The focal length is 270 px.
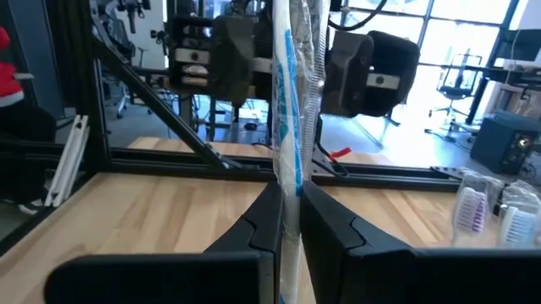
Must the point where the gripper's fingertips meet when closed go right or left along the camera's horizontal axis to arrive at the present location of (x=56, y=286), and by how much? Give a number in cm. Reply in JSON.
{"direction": "left", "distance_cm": 3.7}

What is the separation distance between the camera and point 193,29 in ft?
0.682

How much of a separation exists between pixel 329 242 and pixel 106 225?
38.6 centimetres

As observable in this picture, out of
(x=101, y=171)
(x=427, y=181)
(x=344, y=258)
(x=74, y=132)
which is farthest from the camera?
(x=427, y=181)

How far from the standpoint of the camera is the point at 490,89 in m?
3.431

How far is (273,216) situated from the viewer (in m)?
0.075

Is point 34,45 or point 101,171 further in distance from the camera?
point 34,45

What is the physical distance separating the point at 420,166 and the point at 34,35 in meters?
3.483

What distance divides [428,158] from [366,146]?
0.627 metres

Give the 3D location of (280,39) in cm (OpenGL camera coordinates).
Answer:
(0.4, 4.4, -11.0)

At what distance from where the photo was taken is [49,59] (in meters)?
2.821

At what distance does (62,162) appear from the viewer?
0.425 meters

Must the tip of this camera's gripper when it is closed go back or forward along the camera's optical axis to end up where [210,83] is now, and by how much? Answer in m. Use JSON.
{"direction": "forward", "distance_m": 0.080}

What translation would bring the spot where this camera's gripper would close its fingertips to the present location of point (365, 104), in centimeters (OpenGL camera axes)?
(6.4, 5.3, -10.2)

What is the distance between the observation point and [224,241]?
0.063m

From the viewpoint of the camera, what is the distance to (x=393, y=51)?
8.22 inches

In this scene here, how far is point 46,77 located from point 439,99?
16.567 feet

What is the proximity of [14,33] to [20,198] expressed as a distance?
3024 mm

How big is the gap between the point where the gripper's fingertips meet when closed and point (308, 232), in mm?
21

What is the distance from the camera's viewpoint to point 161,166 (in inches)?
19.69

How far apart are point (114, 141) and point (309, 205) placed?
0.543 meters

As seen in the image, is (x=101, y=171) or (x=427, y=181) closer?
(x=101, y=171)

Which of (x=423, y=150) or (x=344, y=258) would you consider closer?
(x=344, y=258)

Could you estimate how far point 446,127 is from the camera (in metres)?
3.754

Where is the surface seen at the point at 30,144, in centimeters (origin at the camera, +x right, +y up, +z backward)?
(-45.6, 0.8, -52.2)

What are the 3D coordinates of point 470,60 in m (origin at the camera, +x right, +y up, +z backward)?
(2.908, 1.283, -3.933)

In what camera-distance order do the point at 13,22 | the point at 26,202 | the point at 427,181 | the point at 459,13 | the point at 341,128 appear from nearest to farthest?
the point at 26,202 → the point at 427,181 → the point at 13,22 → the point at 341,128 → the point at 459,13
